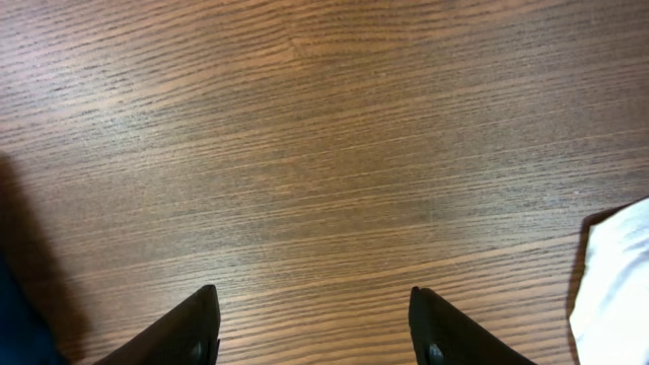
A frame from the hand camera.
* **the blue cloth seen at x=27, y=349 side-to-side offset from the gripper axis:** Left: 7 in.
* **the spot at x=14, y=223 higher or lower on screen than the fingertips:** Higher.
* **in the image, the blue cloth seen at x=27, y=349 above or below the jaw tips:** Below.
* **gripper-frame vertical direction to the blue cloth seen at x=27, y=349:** Down.
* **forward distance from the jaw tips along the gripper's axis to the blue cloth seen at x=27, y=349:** 2 in.
